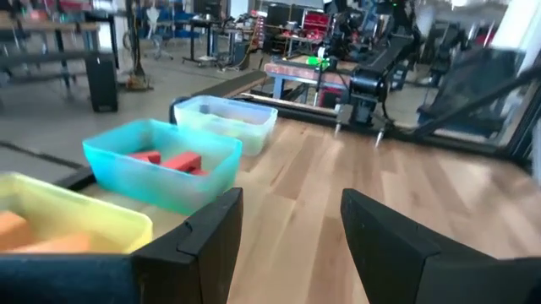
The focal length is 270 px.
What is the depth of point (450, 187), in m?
0.496
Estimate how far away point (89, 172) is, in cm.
37.8
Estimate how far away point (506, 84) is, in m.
0.600
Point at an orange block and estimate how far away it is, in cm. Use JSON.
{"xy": [15, 230], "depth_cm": 25.9}
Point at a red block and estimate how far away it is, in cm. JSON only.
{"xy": [184, 163], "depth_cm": 40.4}
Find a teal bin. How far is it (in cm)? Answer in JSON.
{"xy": [172, 189], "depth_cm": 33.0}
